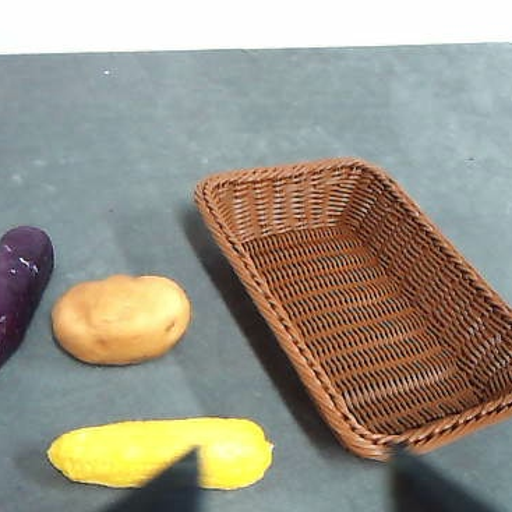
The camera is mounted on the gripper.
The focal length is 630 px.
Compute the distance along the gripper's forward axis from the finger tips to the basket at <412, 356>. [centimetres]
Around 36.5 cm forward.
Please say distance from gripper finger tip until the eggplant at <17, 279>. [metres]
Estimated at 0.376 m.
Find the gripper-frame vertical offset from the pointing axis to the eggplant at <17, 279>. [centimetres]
For the arm to point straight at the eggplant at <17, 279>, its up/down shift in the gripper's frame is 4.7 cm down.
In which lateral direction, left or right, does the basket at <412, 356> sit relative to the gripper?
Looks like right.
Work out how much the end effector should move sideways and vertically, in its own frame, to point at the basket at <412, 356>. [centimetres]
The in-plane displacement from the gripper axis to the basket at <412, 356> amounts to 9.5 cm right and 12.5 cm down.
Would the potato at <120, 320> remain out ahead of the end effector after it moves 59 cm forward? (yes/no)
no
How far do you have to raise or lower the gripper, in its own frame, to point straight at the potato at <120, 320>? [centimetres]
The up/down move of the end effector in its own frame that lines it up with the potato at <120, 320> is 6.7 cm down.
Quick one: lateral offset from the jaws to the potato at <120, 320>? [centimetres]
11.8 cm left to line up with the potato at <120, 320>.
